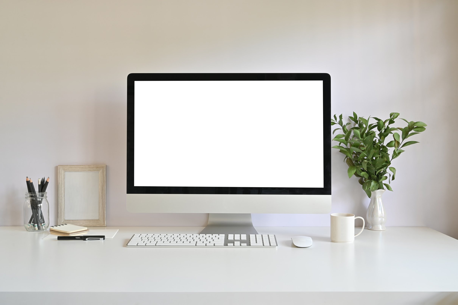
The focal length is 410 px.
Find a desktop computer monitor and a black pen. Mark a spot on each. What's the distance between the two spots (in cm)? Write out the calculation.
Desktop computer monitor: pixel (228, 145), depth ≈ 127.1 cm
Black pen: pixel (82, 237), depth ≈ 122.7 cm
Gap across the image ≈ 52.5 cm
Depth gap = 127.1 − 122.7 = 4.4 cm
Total distance = √(gap across the image² + depth gap²) = √(52.5² + 4.4²) = 52.7 cm
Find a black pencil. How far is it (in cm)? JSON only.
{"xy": [32, 203], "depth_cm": 135.3}
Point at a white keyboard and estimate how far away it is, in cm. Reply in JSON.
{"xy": [201, 241], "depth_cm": 115.9}
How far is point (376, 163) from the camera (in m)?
1.331
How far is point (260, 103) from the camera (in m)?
1.269
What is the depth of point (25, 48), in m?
1.442
